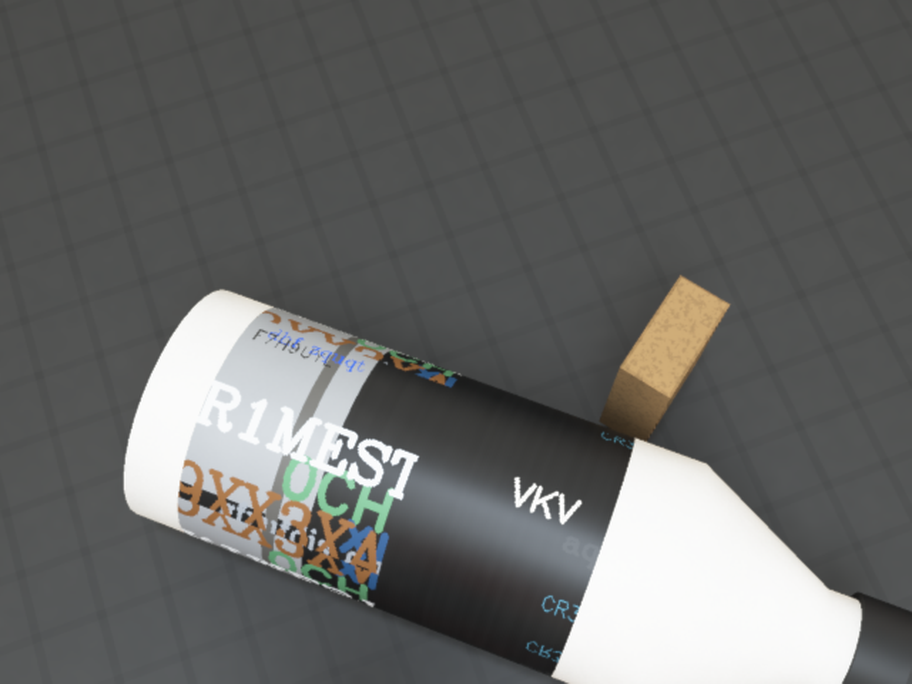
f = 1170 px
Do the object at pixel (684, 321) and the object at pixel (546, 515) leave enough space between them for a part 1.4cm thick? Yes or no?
no
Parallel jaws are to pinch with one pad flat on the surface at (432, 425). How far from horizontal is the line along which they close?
71°
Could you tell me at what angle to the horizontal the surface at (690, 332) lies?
0°
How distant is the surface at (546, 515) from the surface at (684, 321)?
6.6cm
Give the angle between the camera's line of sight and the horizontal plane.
71°
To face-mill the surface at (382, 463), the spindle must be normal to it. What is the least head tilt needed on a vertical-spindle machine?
7°
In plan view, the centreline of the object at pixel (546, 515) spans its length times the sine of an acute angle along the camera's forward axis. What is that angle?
21°
